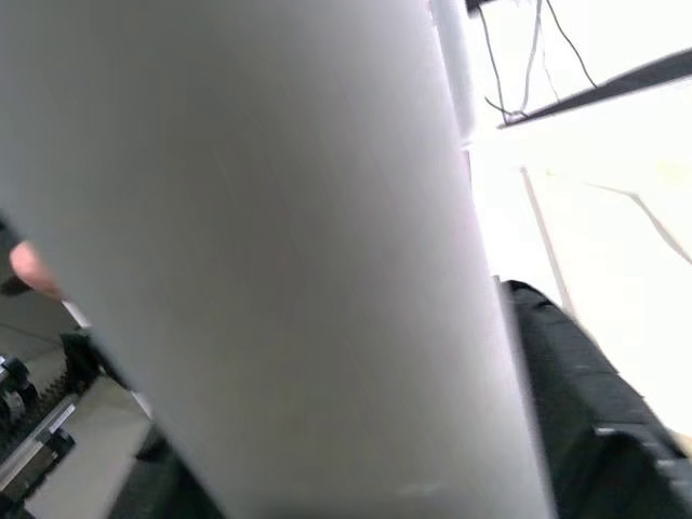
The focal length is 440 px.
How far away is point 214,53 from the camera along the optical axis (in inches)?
1.63

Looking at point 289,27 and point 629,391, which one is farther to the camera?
point 629,391

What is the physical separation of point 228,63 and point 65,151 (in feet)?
0.064

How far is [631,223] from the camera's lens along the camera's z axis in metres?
0.288

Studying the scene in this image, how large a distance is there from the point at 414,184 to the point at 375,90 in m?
0.011

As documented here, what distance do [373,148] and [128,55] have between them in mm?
26

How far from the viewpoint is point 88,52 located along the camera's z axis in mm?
41

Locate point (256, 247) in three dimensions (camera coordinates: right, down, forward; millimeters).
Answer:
(-10, -1, 47)

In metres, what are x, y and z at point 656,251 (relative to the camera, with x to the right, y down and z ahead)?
(0.184, -0.002, 0.257)

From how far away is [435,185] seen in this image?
0.052 metres

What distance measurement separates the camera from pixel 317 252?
48 millimetres

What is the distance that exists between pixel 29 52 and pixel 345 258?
0.037 meters

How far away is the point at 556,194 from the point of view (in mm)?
351

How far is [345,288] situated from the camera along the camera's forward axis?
4.9 centimetres

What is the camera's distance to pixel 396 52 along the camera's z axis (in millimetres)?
46

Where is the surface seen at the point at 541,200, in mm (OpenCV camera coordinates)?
(157, -44, 351)

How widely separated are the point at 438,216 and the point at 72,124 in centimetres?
4.1

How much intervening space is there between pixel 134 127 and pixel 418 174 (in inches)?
1.20

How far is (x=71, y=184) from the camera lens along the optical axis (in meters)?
0.046
